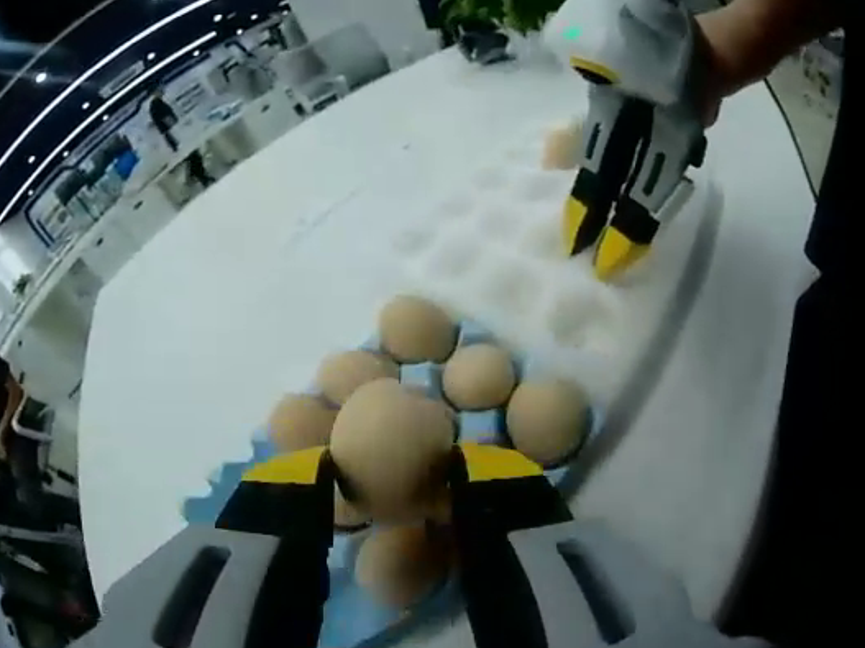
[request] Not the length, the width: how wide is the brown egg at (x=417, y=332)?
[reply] 1.8 in
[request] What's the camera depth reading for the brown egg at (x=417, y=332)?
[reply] 7.8 in
